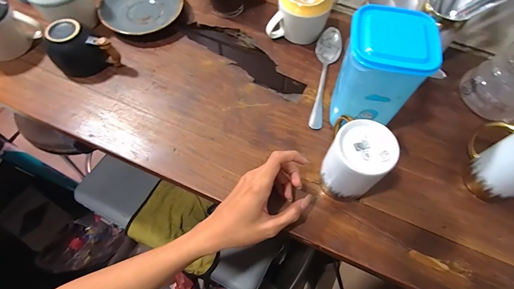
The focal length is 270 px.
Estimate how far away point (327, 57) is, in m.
0.45
